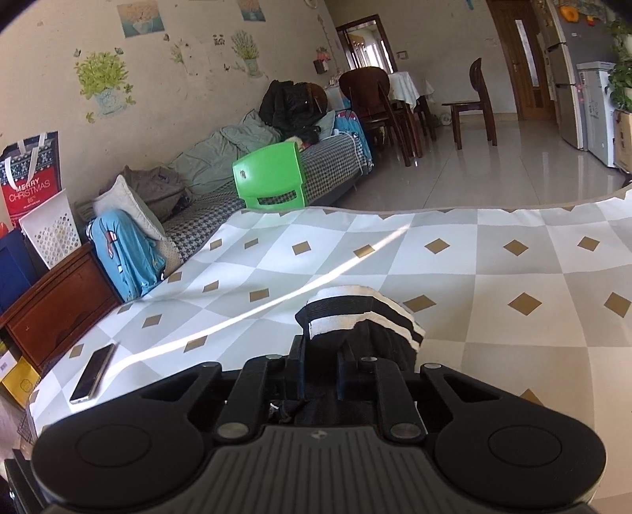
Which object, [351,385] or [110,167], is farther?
[110,167]

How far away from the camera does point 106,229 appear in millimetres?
691

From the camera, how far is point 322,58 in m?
2.563

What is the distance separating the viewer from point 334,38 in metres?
2.803

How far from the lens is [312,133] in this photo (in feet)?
5.725

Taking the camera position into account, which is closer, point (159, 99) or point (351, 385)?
point (351, 385)

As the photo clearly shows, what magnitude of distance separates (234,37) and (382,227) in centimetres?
212.1

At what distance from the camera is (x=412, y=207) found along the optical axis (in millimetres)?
1431

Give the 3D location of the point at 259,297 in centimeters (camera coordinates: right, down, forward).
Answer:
(-12.4, 4.9, 62.2)

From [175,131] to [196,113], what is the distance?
0.673 ft

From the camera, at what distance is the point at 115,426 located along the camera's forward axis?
0.048 meters

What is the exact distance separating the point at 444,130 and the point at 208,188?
3.056 metres

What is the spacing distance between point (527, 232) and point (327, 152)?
50.77 inches

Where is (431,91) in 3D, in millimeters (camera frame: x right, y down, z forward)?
(1138, -1834, 2387)

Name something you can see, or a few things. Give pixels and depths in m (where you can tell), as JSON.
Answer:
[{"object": "wooden cabinet", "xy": [59, 304]}, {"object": "garment", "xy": [356, 320]}, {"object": "phone", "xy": [92, 373], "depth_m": 0.438}, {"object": "daybed", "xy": [328, 162], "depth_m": 1.551}, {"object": "green chair", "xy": [272, 177], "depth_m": 0.962}]

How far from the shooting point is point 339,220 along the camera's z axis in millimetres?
822

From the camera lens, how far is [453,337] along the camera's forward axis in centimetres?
34.1

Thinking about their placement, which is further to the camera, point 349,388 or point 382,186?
point 382,186
